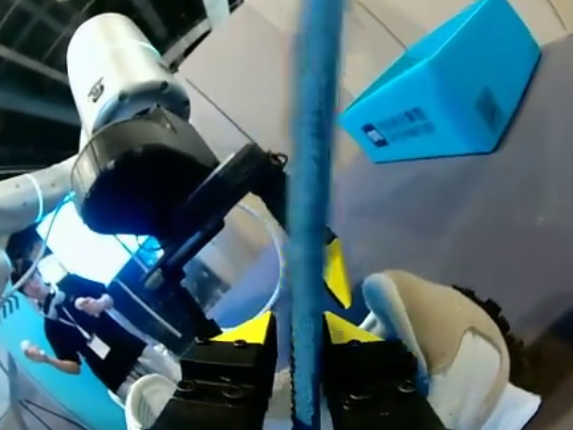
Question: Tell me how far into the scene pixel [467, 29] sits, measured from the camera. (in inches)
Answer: 9.7

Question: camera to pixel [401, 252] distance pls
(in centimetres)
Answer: 31.0

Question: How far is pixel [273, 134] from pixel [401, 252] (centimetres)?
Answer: 157.7

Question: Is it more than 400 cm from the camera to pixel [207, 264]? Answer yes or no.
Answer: no

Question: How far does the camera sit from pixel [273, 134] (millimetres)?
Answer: 1765

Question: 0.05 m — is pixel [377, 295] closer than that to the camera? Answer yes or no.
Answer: no

